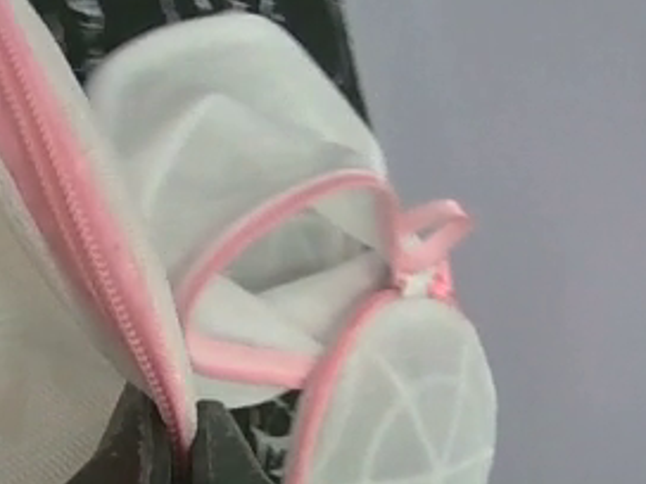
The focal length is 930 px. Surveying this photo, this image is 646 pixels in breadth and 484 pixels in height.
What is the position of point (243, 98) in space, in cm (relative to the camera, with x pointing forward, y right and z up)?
(33.6, -2.9, 5.1)

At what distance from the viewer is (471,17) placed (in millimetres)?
503

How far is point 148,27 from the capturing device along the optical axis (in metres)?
0.381

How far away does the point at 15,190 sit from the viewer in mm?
126

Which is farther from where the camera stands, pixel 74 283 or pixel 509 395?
pixel 509 395

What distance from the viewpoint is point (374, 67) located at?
1.610ft

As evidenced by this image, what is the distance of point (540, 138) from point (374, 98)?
0.284 feet

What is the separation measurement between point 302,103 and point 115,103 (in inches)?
3.10

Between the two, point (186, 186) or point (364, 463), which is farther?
point (364, 463)

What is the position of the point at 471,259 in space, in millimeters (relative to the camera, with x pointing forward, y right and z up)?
(531, 80, -10)

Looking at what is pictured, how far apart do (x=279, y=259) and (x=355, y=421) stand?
3.01 inches

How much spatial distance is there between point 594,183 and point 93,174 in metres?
0.394

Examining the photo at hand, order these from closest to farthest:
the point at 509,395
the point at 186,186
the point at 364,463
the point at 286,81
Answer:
the point at 186,186, the point at 286,81, the point at 364,463, the point at 509,395

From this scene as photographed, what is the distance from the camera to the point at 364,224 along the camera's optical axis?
406mm

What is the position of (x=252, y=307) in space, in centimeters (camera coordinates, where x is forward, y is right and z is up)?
(35.8, -2.7, -2.5)

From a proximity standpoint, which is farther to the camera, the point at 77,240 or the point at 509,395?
the point at 509,395

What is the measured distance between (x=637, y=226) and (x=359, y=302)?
0.508 ft

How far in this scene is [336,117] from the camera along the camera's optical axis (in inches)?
15.49

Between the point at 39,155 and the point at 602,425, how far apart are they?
0.441m

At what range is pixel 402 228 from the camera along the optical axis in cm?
39.9

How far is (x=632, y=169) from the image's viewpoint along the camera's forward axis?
471 millimetres

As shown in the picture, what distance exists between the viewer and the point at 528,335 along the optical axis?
20.57 inches

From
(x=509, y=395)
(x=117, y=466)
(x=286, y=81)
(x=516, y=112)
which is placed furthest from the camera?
(x=509, y=395)
